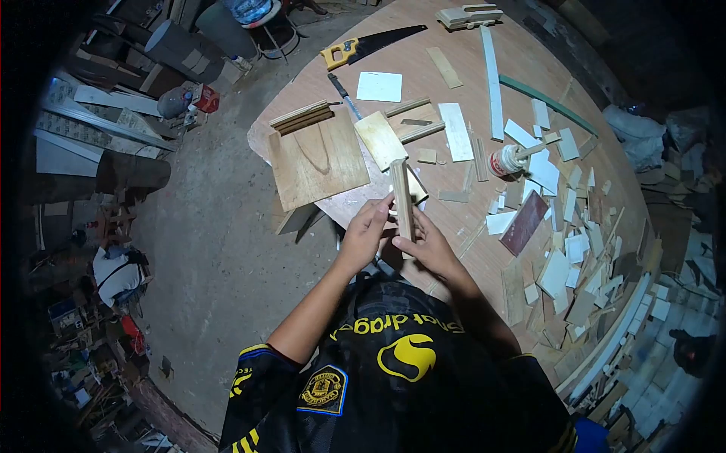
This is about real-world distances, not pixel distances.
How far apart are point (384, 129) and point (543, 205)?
0.587 metres

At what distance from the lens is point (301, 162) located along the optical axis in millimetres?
658

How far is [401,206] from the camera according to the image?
1.226 feet

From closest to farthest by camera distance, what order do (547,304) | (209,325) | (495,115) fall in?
(495,115) → (547,304) → (209,325)

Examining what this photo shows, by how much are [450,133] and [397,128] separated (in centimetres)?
16.5

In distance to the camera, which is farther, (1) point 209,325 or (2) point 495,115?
(1) point 209,325

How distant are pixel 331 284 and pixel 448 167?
0.496 metres

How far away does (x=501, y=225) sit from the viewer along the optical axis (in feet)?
2.208

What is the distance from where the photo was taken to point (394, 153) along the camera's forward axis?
63.8cm

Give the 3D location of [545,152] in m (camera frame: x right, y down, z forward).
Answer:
(0.600, -0.290, 0.625)

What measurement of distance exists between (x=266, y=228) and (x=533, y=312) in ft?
5.226

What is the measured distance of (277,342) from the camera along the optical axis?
0.339 metres

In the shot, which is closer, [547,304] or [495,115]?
[495,115]

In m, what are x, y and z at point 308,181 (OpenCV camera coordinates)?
(-0.200, -0.159, 0.659)

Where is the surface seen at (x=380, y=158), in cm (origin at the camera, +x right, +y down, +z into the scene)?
(1.3, -21.6, 63.8)

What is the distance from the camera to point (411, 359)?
27.2 cm

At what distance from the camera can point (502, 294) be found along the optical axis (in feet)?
2.234

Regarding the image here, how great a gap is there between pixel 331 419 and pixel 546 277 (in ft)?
2.577

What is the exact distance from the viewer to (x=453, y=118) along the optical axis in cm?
63.3

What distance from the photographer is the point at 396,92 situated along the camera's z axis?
0.629 meters

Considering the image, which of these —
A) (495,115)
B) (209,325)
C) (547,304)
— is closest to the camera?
(495,115)

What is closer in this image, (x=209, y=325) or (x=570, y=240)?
(x=570, y=240)

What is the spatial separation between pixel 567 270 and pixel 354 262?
82.5 cm
